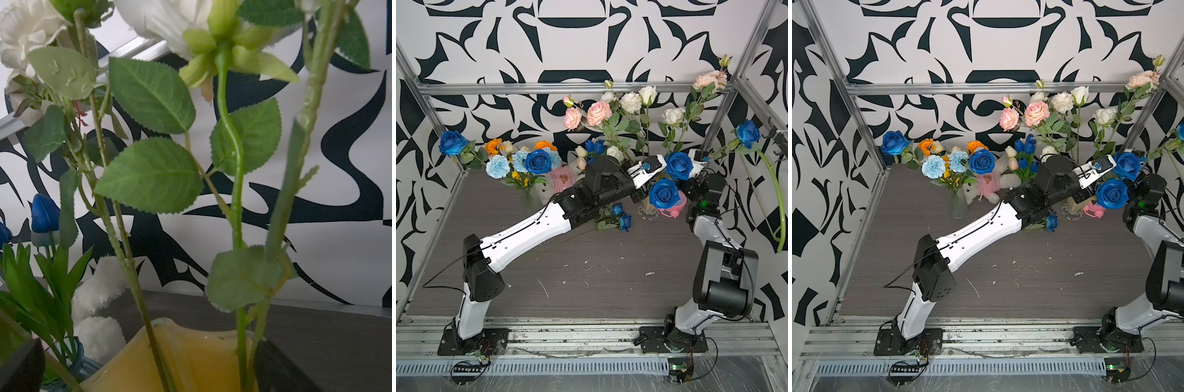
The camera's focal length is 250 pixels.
Work out how far left or right the yellow vase at (186, 371) is from the claw. Measure in cm.
1.8 centimeters right
what is distance of the yellow vase at (186, 371) to the camera
Measure in cm.
approx. 17.0 centimeters
For pointing straight at the yellow vase at (186, 371), is the needed shift up or down in the camera frame?
down
